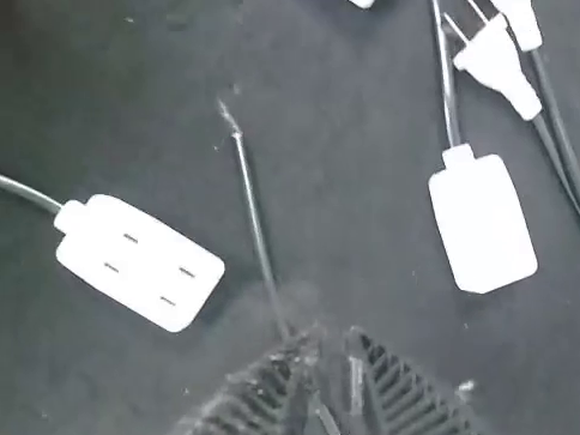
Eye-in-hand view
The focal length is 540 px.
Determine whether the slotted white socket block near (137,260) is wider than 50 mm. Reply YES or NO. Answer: NO
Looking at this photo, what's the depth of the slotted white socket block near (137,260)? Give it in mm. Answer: Maybe 189 mm.
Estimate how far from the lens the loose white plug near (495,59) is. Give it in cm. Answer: 21.6 cm from the camera.
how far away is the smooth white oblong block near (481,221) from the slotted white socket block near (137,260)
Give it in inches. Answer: Estimated: 5.1 in.
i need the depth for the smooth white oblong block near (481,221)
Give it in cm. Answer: It's roughly 21.9 cm from the lens.
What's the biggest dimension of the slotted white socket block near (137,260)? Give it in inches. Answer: That's around 2.3 in.
